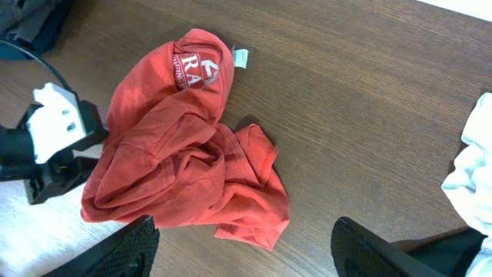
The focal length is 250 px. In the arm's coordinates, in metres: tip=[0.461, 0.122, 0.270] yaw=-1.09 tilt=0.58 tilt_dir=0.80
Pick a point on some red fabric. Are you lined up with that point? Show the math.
Red fabric: at (183, 171)
Going straight down, the gripper lands at: (283, 185)
Offset right in the image ≈ -0.120 m
Offset up in the image ≈ 0.019 m
Image right, in the arm's axes = (cos(yaw), sin(yaw)) = (cos(-1.09), sin(-1.09)) = (0.462, -0.887)
Image up, in the arm's axes = (-sin(yaw), cos(yaw)) = (0.887, 0.462)
Move = offset right · image right + offset up · image up = -0.120 · (0.462, -0.887) + 0.019 · (0.887, 0.462) = (-0.039, 0.115) m
Goal = tip + move = (0.461, 0.122) + (-0.039, 0.115) = (0.422, 0.237) m
Length of the move = √((-0.039)² + 0.115²) = 0.121 m
Lined up (within 0.02 m)? 0.121 ≥ 0.02, so no
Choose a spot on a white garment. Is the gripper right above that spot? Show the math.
White garment: at (467, 185)
Going straight down, the gripper lands at: (283, 185)
Offset right in the image ≈ 0.226 m
Offset up in the image ≈ 0.004 m
Image right, in the arm's axes = (cos(yaw), sin(yaw)) = (cos(-1.09), sin(-1.09)) = (0.462, -0.887)
Image up, in the arm's axes = (-sin(yaw), cos(yaw)) = (0.887, 0.462)
Move = offset right · image right + offset up · image up = 0.226 · (0.462, -0.887) + 0.004 · (0.887, 0.462) = (0.108, -0.199) m
Goal = tip + move = (0.461, 0.122) + (0.108, -0.199) = (0.569, -0.077) m
Length of the move = √(0.108² + (-0.199)²) = 0.226 m
Lined up (within 0.02 m)? 0.226 ≥ 0.02, so no
